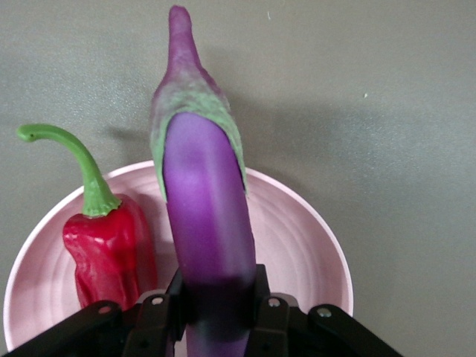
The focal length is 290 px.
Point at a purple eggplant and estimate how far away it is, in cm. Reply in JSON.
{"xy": [195, 143], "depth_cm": 10.3}
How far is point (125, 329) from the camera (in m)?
0.11
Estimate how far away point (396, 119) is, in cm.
18.4
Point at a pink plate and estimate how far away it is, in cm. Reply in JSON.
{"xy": [300, 251], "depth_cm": 18.4}
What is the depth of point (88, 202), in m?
0.14
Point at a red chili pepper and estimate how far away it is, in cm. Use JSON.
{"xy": [108, 239], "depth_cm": 13.4}
